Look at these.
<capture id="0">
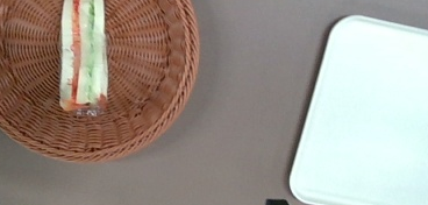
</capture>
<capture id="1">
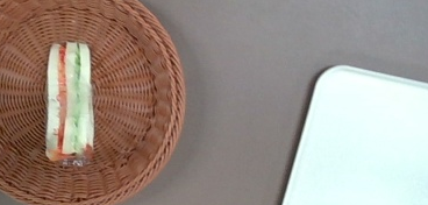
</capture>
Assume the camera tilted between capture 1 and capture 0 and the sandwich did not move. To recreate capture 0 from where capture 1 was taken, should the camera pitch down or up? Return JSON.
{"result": "down"}
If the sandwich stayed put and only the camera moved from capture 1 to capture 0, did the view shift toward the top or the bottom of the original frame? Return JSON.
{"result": "the bottom"}
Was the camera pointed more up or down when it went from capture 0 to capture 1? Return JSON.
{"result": "up"}
